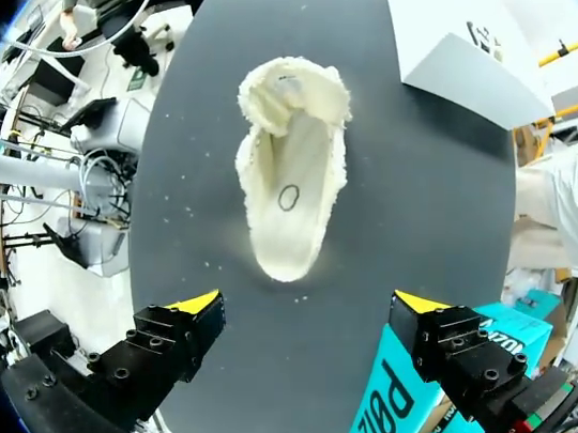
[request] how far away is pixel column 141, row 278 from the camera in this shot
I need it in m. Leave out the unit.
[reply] 0.278
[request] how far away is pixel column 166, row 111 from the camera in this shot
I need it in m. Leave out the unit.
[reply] 0.276
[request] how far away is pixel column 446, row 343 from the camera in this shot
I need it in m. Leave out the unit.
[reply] 0.055
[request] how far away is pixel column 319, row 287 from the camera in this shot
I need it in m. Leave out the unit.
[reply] 0.281
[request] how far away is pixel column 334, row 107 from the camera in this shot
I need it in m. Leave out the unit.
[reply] 0.169
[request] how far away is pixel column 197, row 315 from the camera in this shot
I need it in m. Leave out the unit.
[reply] 0.085
